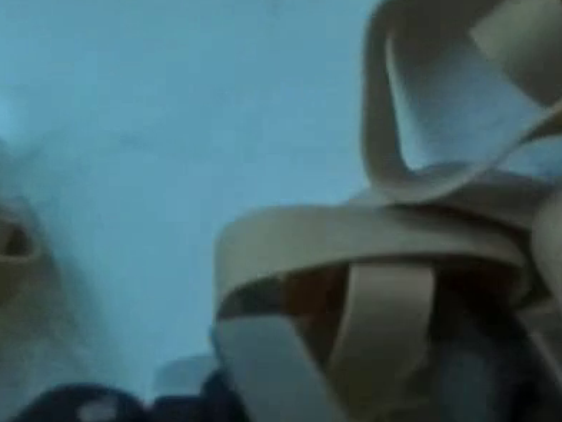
> Range to the spot at (220, 291)? Round it. Tell me briefly.
16 cm from the camera.
> what depth is the spot at (116, 7) at
Round it. Tell me briefly.
Its depth is about 19 cm.
> When you look at this picture and think about how far things are from the camera, which would you say is nearer, the spot at (311, 132) or the spot at (253, 405)? Tell me briefly.
The spot at (253, 405) sits closer.
> Work out how far the spot at (448, 296) is from the camera's viewpoint. Round it. Tell me briefly.
16 cm or so.
> Can you tell if the spot at (349, 219) is more than 40 cm away from the camera? Write 1 for yes and 0 for no.
0
> Range to the spot at (76, 308)? Round it. Tell me briefly.
22 cm or so.
